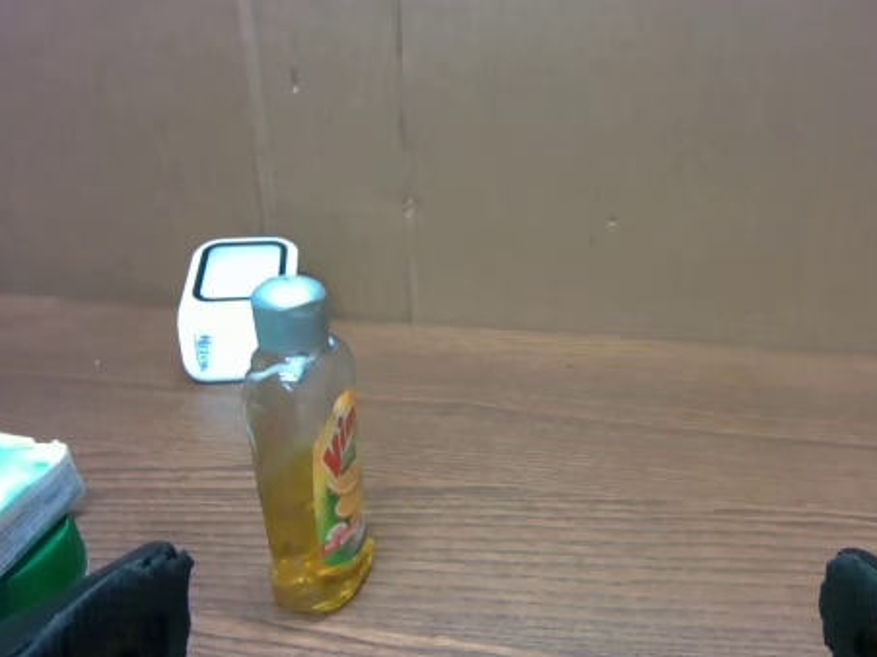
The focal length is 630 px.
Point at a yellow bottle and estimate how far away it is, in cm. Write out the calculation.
Location: (300, 378)
Endpoints: (250, 450), (355, 438)
Apparent size = √((355 − 250)² + (450 − 438)²) = 106 px
Real size ≈ 4.6 cm
Distance = focal length × real size / apparent size = 630 × 4.6 / 106 = 27.3 cm
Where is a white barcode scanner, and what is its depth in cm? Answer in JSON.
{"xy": [236, 263], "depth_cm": 54.7}
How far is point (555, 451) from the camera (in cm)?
44.8
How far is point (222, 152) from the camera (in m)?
0.599
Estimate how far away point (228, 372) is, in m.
0.514
